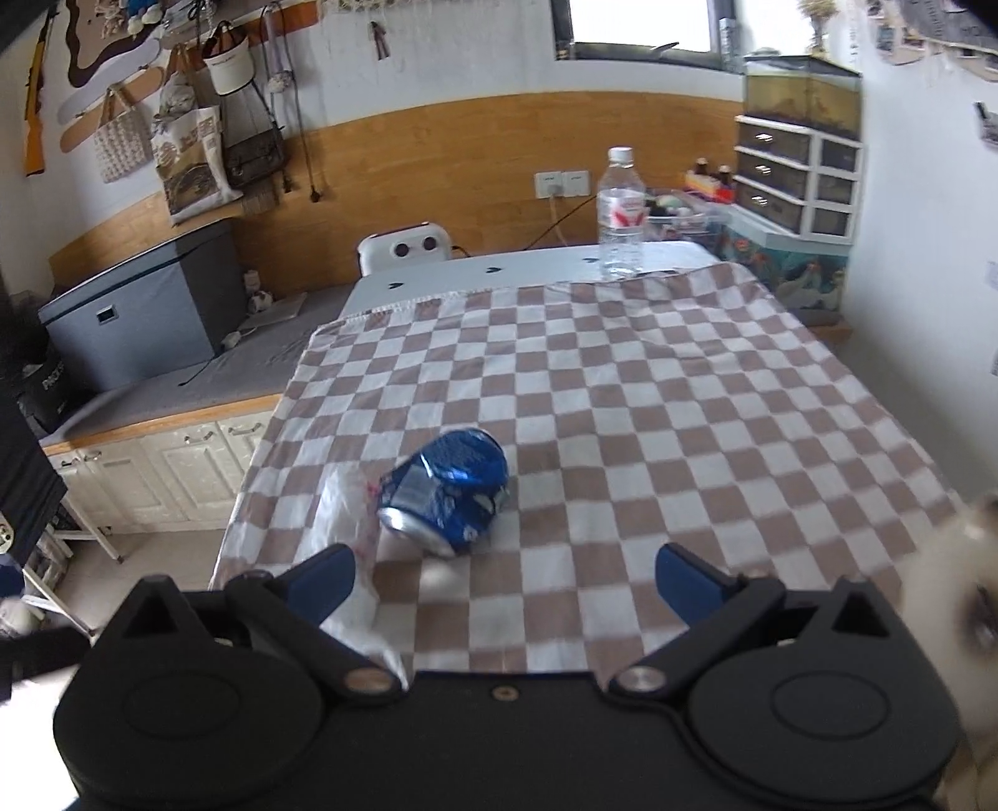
**Question:** If the bag at [188, 141] were pushed directly toward the centre of the photo, which way would it move in the image, right or left?
**Answer:** right

**Question:** Turn this picture through a full turn: is the bag at [188, 141] then on the left or right of it?
**Answer:** left

